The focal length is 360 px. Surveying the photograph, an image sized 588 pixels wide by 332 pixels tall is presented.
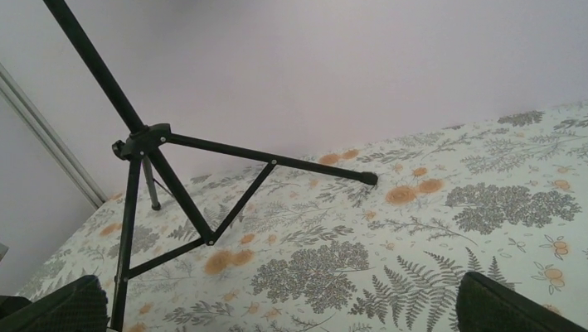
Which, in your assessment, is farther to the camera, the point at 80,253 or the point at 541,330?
the point at 80,253

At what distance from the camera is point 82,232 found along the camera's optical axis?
2.560ft

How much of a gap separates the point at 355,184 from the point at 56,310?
1.662 feet

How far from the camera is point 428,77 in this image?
1.825 ft

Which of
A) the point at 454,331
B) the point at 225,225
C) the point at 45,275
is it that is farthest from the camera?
the point at 45,275

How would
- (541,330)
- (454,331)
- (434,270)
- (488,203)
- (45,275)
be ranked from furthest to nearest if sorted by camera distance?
1. (45,275)
2. (488,203)
3. (434,270)
4. (454,331)
5. (541,330)

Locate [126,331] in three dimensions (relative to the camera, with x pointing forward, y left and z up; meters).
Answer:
(0.466, 0.228, -0.225)

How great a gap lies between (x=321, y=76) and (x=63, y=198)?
27.25 inches

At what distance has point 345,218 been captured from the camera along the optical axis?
0.502 meters

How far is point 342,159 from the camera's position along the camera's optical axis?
635 mm

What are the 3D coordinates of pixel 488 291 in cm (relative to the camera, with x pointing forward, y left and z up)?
(8.4, -4.5, -2.9)

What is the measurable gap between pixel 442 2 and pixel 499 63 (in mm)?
123

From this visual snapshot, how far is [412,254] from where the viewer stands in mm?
408

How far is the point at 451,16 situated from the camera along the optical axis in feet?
1.644

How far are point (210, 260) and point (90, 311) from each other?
1.519 ft

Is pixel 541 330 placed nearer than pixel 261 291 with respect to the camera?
Yes

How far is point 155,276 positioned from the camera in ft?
1.789

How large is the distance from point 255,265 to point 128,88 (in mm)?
457

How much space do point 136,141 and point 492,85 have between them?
1.668 ft

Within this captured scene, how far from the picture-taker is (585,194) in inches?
15.43

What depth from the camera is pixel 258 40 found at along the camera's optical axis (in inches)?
22.92

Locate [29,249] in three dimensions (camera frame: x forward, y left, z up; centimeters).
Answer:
(74.5, 58.2, -18.4)

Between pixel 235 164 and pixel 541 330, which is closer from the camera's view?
pixel 541 330
